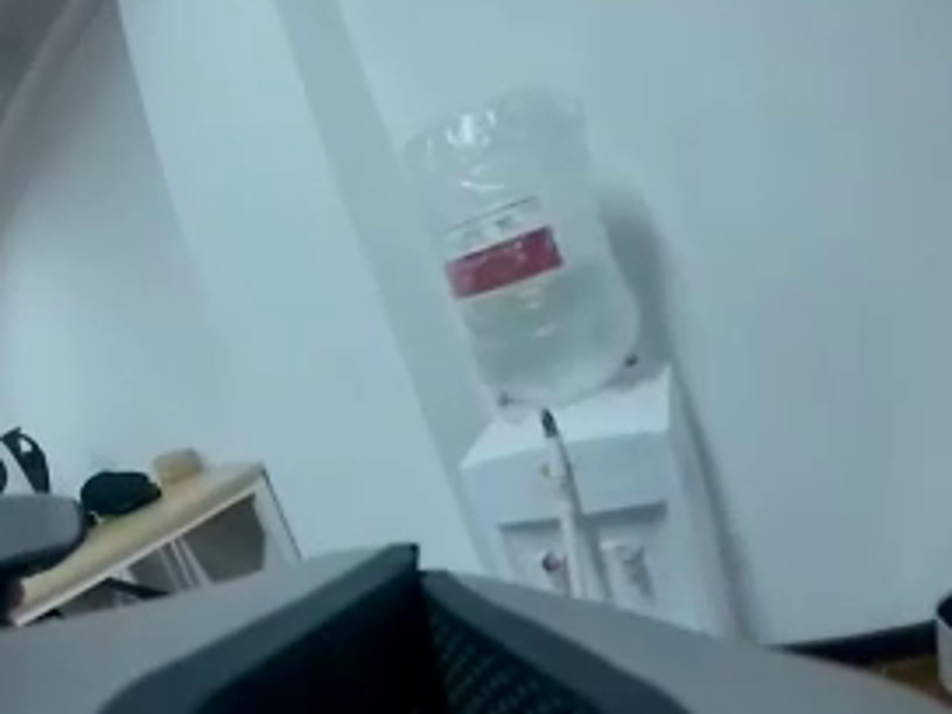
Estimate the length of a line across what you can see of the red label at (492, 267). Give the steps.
Actual span ≈ 15.2 cm
Edges: (453, 282), (555, 245)
Span in the image = √((555 − 453)² + (282 − 245)²) = 109 px
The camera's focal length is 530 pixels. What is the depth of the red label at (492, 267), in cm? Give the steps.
Depth = focal length × actual span / span in the image = 530 × 15.2 / 109 = 73.9 cm
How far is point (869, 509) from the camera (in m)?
0.79
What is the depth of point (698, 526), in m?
0.70
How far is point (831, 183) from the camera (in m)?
0.77
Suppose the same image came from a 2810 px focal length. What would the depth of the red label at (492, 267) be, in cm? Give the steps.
Depth = focal length × actual span / span in the image = 2810 × 15.2 / 109 = 391.9 cm
